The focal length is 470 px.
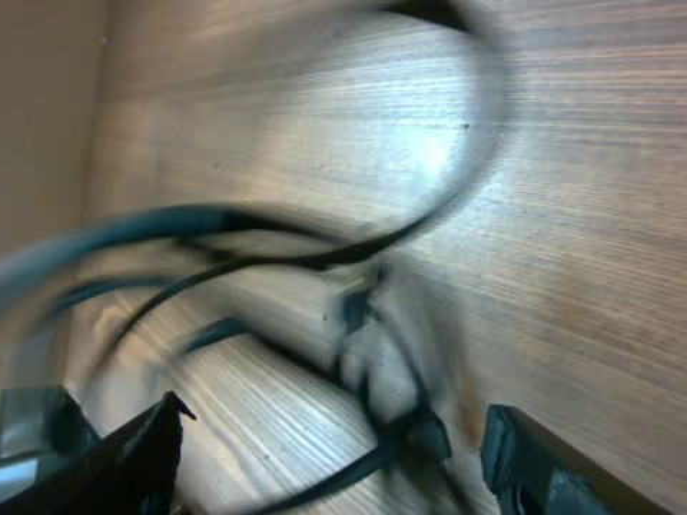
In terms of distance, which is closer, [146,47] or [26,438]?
[146,47]

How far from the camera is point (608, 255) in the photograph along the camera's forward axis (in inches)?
9.91

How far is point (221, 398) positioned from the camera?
495mm

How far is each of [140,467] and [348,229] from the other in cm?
31.2

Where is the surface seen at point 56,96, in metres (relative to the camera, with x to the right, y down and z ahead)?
(-0.454, -0.255, 0.723)

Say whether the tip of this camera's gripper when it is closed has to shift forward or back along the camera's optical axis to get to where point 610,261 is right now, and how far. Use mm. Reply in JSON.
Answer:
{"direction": "forward", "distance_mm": 156}

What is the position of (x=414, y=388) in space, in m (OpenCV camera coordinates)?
(0.051, 0.094, 0.333)

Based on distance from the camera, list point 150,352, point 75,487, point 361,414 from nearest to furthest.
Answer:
point 75,487 → point 361,414 → point 150,352

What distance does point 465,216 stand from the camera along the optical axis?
309 millimetres

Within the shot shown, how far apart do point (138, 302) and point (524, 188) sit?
1.780 feet

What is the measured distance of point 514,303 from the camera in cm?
28.5

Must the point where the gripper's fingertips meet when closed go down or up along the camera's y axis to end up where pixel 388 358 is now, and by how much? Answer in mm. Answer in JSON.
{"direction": "down", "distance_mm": 41}

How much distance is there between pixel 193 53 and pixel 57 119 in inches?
12.94

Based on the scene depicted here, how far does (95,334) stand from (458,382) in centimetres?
64.8

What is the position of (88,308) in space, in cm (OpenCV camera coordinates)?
(-42.6, 8.5, 76.6)

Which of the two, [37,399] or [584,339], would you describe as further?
[37,399]

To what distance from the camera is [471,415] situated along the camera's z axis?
30.2 cm

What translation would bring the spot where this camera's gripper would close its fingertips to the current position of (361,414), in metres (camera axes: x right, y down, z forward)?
(0.015, 0.089, 0.270)

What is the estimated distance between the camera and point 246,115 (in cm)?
47.9

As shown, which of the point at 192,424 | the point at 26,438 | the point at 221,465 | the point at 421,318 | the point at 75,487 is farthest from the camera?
the point at 26,438

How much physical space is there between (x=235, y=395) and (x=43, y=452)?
2238 mm

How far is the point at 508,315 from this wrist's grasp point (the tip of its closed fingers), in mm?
219

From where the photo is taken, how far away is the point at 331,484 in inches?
15.15

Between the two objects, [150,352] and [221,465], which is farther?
[150,352]

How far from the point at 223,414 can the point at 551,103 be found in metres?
0.421

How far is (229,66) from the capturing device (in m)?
0.502

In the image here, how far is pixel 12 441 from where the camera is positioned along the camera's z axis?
2.090m
